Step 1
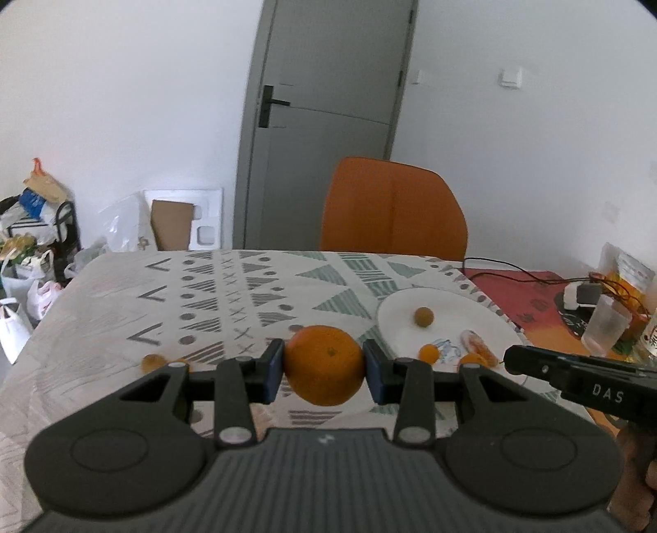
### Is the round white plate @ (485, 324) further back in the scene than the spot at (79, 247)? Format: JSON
{"result": false}

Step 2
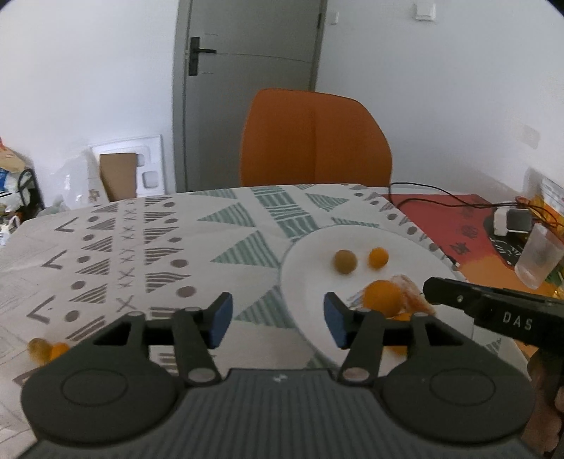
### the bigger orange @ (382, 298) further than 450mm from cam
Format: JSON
{"result": false}

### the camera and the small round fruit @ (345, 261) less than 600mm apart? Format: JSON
{"result": true}

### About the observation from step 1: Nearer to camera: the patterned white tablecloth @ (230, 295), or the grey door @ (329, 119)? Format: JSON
{"result": "patterned white tablecloth"}

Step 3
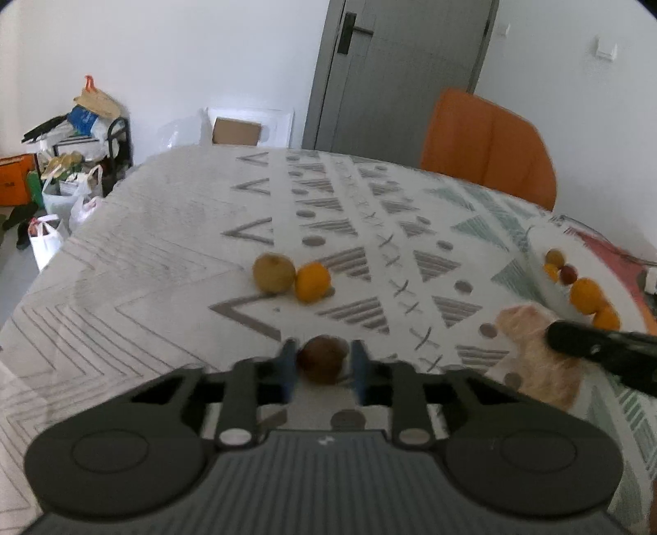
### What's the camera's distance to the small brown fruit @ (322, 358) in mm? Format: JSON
{"result_mm": 140}

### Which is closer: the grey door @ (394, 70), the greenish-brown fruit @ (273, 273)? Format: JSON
{"result": "greenish-brown fruit"}

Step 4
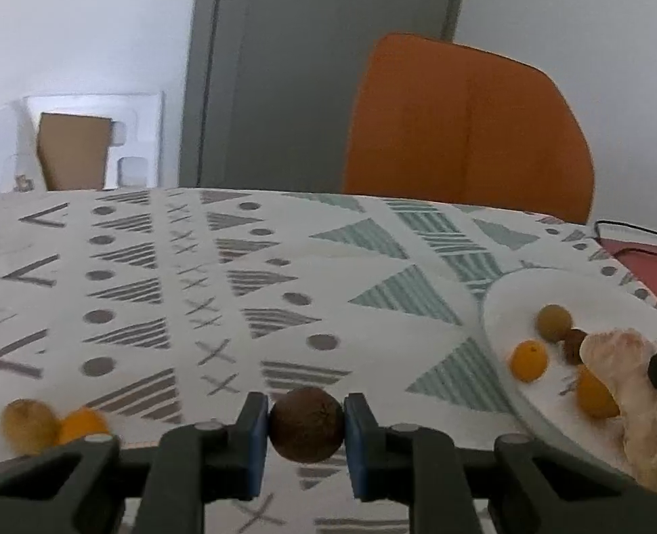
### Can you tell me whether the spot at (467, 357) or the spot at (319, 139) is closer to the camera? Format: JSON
{"result": "spot at (467, 357)"}

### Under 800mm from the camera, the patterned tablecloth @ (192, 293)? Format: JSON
{"result": true}

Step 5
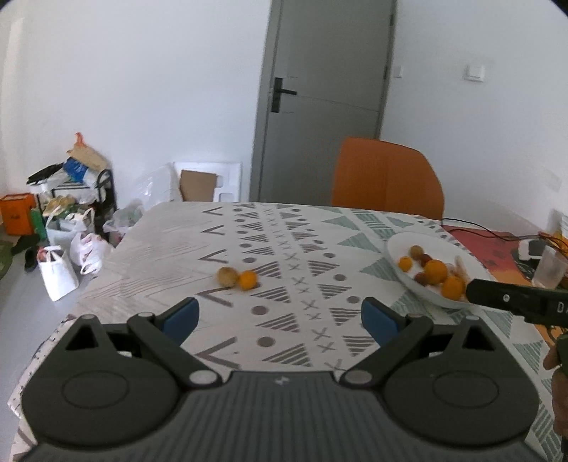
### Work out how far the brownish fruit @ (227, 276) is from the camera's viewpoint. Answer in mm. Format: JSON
{"result_mm": 328}

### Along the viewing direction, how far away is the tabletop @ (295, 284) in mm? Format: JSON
{"result_mm": 357}

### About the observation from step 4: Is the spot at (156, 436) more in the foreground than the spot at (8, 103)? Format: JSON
{"result": true}

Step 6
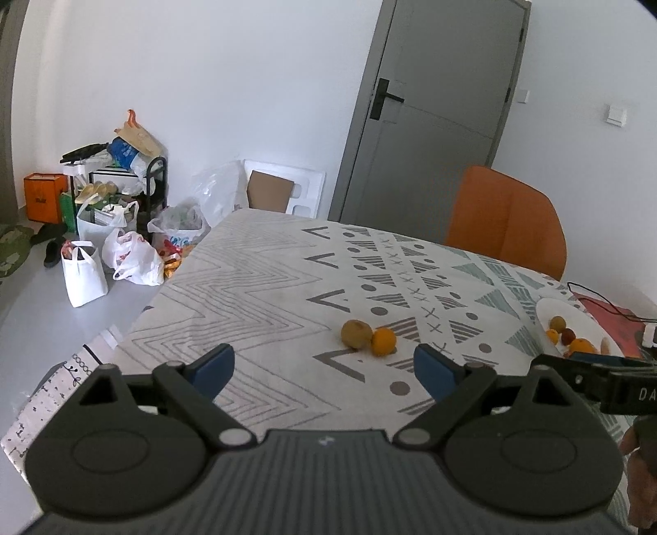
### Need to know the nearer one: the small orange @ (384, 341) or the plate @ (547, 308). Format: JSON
{"result": "small orange"}

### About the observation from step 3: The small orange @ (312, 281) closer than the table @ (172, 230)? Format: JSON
{"result": true}

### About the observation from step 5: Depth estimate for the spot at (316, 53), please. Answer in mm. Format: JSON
{"result_mm": 1418}

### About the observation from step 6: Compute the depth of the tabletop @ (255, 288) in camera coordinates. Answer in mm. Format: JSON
{"result_mm": 317}

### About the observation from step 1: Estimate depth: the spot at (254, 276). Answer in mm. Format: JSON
{"result_mm": 453}

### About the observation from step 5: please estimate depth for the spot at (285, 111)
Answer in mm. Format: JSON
{"result_mm": 1586}

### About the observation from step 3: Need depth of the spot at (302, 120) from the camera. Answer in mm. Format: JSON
{"result_mm": 1472}

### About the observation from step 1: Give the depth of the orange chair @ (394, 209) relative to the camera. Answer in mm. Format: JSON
{"result_mm": 871}

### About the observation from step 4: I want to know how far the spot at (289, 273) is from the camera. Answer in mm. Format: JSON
{"result_mm": 356}

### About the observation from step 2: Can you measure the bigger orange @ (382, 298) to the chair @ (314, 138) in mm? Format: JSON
{"result_mm": 606}

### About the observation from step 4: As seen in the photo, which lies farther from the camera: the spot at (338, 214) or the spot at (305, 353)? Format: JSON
{"result": "spot at (338, 214)"}

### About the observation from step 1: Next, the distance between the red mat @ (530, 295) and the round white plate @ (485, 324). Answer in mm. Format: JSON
{"result_mm": 299}

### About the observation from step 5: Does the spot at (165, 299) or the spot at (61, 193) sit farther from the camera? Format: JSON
{"result": "spot at (61, 193)"}

